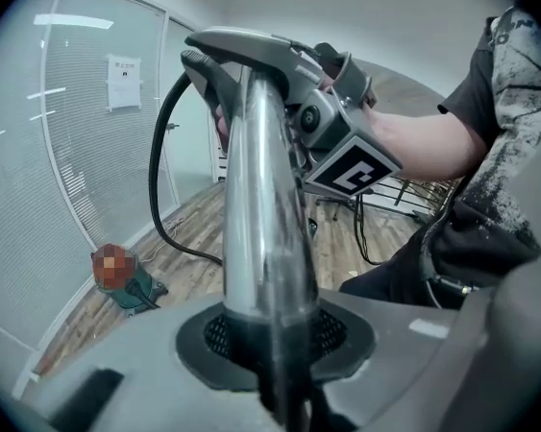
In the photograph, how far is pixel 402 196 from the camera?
90.81 inches

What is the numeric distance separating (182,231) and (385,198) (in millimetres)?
3245

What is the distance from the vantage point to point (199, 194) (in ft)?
6.922

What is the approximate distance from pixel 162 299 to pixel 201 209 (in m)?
1.186

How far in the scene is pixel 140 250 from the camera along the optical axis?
1.110m

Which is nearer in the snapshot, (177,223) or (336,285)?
(336,285)

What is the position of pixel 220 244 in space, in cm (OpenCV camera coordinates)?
(-47.3, 27.0, 131.8)

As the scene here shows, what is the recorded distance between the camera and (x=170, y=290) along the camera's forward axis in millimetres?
871

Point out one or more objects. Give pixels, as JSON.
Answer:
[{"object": "tube", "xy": [261, 260]}]

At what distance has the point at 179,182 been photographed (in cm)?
169.6

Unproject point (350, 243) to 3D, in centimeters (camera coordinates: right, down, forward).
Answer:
(86.8, 29.8, 145.5)

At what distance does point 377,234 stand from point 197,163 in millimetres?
2695

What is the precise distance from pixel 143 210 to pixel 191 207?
618 mm

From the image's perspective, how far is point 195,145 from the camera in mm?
1812

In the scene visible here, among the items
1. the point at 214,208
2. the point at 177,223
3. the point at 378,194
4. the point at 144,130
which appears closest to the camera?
the point at 144,130

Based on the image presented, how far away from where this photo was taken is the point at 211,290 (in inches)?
36.79

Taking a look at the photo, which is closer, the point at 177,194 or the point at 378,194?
the point at 177,194

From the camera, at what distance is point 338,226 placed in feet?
5.588
